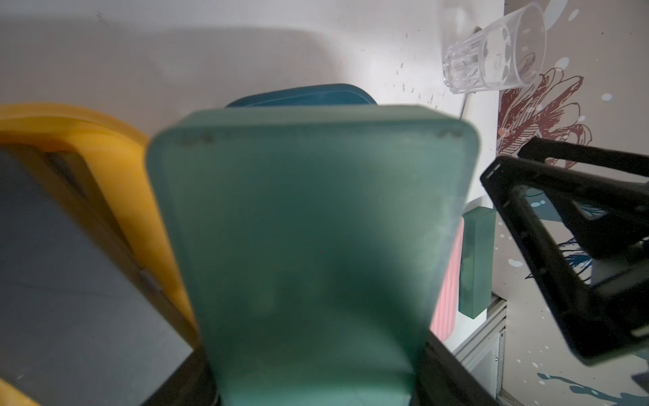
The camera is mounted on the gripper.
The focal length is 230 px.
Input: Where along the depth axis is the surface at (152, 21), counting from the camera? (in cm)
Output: 17 cm
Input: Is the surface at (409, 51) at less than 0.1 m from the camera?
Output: No
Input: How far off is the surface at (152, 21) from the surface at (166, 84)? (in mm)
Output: 40 mm
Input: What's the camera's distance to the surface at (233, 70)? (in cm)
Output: 20 cm
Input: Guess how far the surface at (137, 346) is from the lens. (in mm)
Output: 139 mm
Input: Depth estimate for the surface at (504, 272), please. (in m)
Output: 0.56 m
